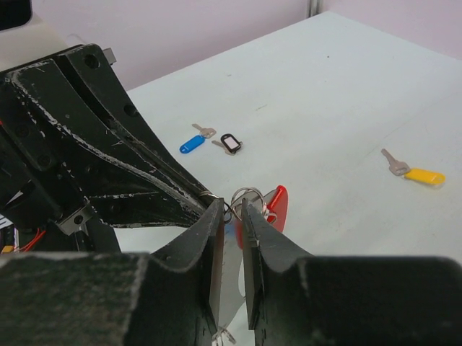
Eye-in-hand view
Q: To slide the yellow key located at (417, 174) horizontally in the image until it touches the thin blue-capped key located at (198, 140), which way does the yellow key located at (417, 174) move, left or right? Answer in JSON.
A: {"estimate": "left"}
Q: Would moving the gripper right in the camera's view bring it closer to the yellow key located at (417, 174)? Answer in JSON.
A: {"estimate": "yes"}
